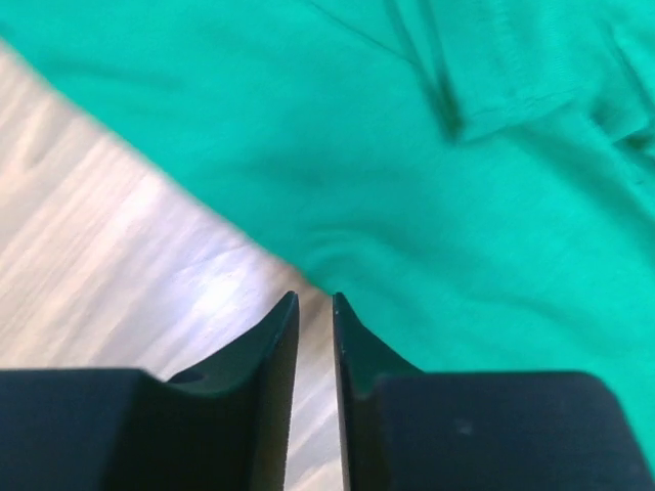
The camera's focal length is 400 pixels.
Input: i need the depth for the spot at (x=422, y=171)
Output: 146 mm
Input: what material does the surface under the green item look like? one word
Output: wood
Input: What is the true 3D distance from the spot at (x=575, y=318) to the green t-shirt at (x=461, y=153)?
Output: 82 mm
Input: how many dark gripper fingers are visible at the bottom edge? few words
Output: two fingers
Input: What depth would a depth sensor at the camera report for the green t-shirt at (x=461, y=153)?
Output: 146 mm
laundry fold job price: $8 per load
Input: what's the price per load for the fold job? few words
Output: $8 per load
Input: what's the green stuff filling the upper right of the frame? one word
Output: fabric
